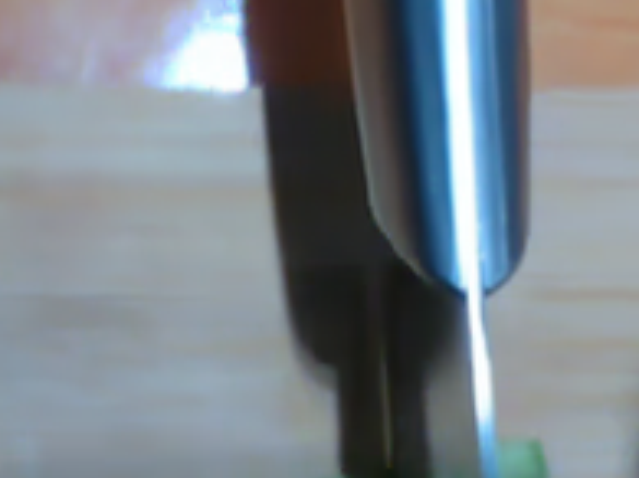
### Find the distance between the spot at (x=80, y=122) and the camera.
9.9 in

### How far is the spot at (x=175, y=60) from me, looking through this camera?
10.6 in

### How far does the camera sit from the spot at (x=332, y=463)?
9.8 in

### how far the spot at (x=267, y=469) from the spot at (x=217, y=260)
1.4 in

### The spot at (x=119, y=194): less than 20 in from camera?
yes

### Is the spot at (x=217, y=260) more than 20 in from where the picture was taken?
no

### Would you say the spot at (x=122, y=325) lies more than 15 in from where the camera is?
no

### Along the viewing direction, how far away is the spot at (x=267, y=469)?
9.8 in

